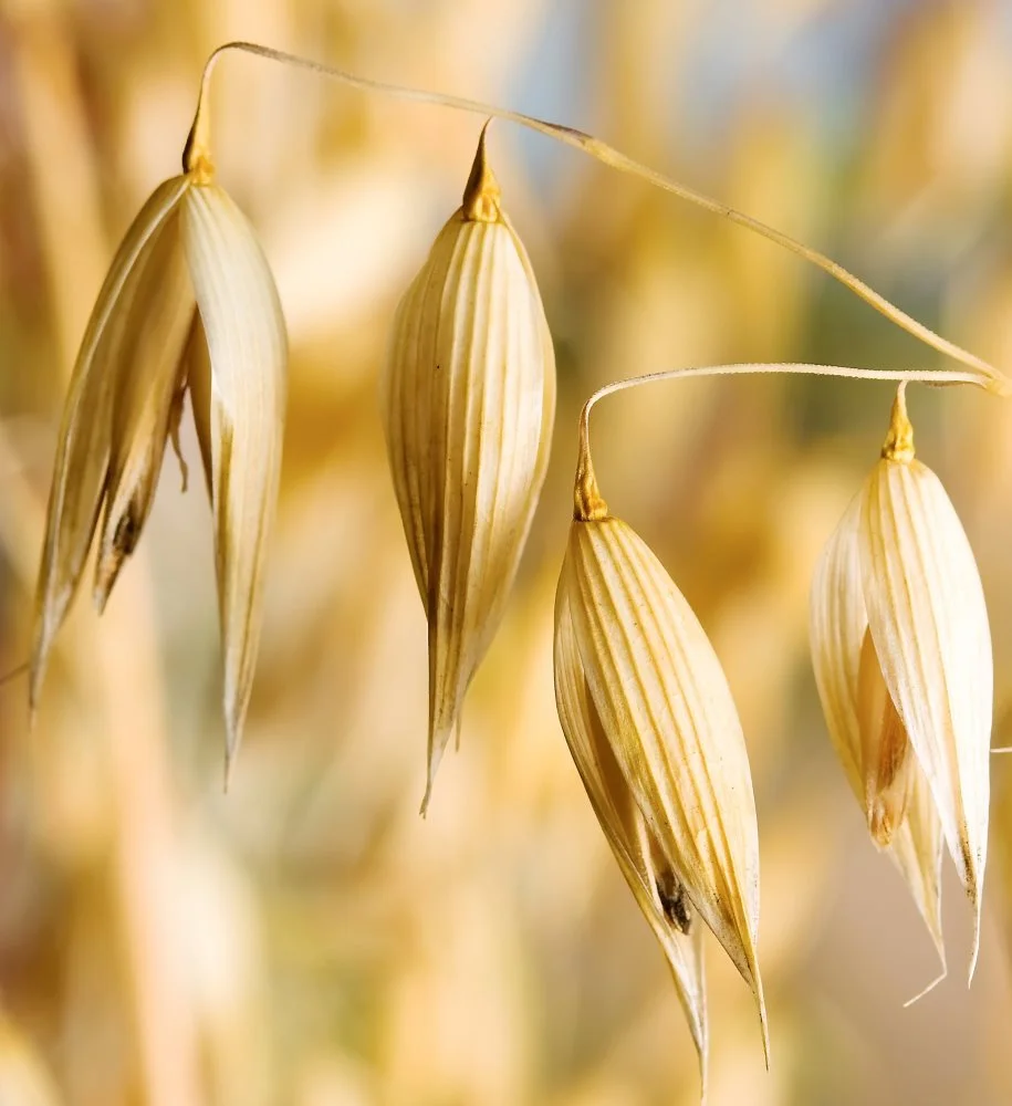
To grasp the pale yellow husk at <470, 434>, the gripper must open about 0.6 centimeters.
The overall length of the stem branch at <597, 152> works out to 3.0 centimeters.
The real-world length of the pale yellow husk at <470, 434> comes to approximately 2.5 centimeters.
The stem branch at <597, 152> lies at roughly 5.6 centimeters from the camera.
